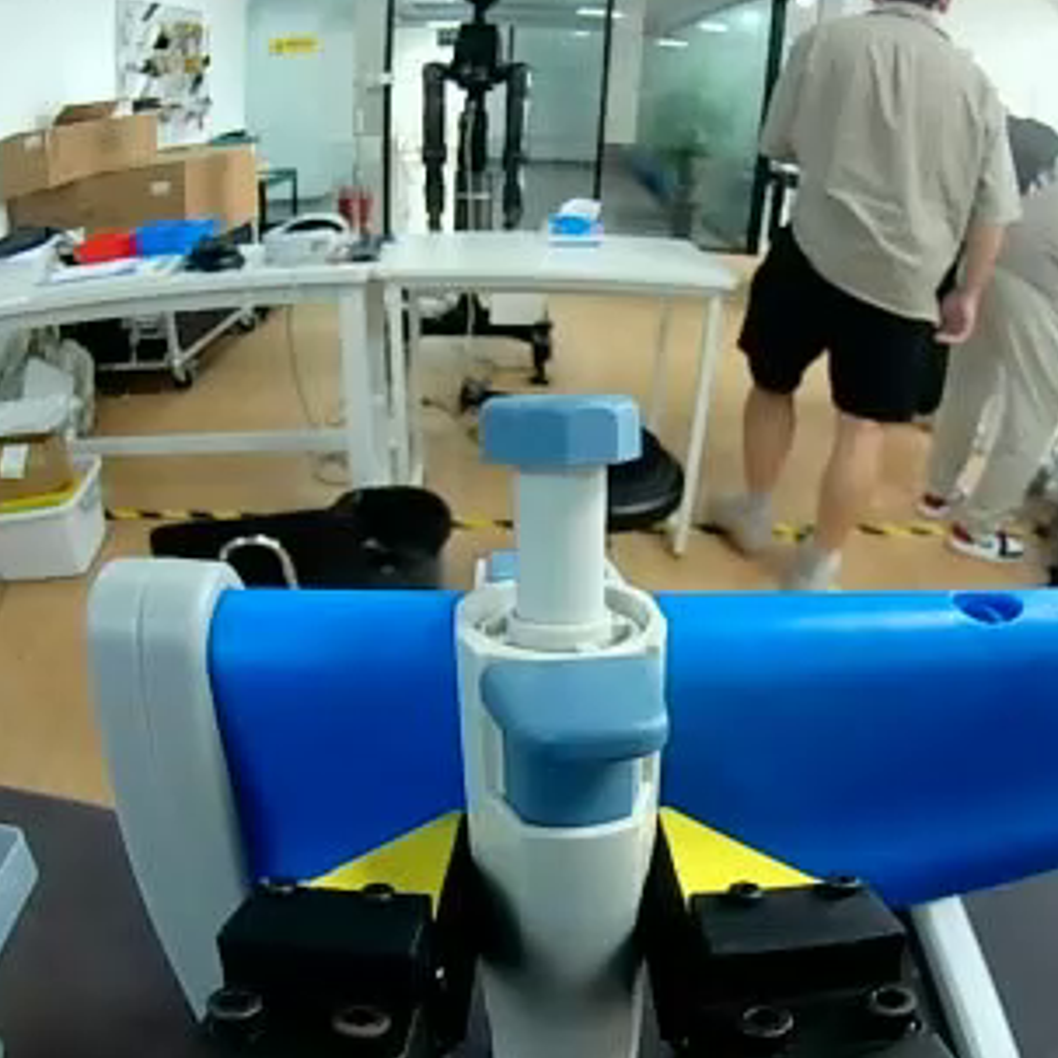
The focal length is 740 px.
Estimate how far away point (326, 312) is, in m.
3.59
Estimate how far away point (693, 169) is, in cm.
515.2
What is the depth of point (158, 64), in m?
3.12
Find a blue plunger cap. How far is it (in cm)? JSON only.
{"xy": [563, 431], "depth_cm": 8.5}
